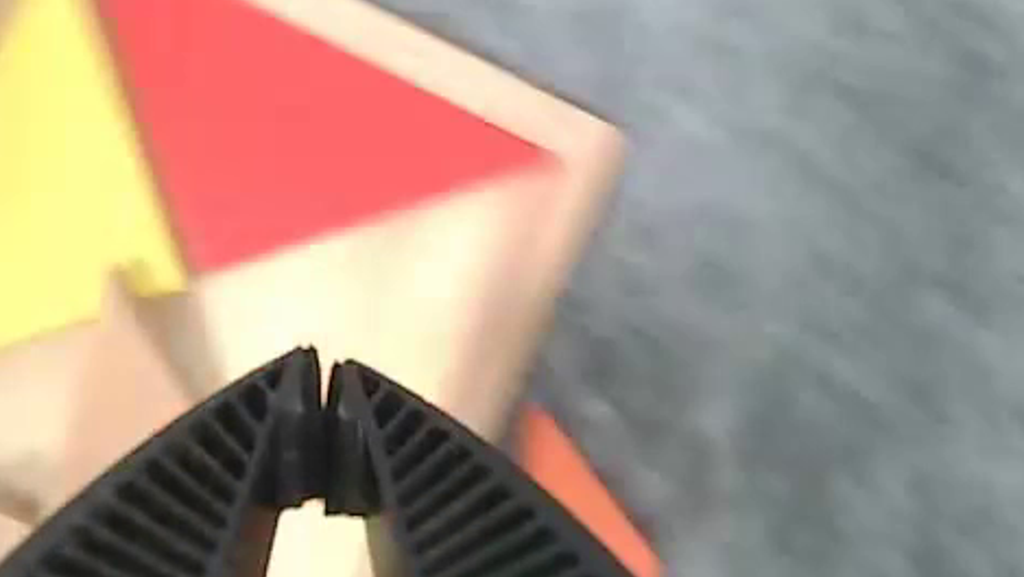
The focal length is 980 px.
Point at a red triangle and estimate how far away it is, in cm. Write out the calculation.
Pixel: (280, 138)
Edges: (198, 269), (313, 35)
Apparent size = √((313 - 198)² + (269 - 35)²) = 261 px
Actual size ≈ 4.8 cm
Depth = focal length · actual size / apparent size = 980 · 4.8 / 261 = 18.0 cm
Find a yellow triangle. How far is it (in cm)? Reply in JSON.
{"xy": [38, 195], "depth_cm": 17.9}
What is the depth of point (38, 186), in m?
0.179
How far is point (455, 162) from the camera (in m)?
0.184
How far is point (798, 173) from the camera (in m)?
0.198
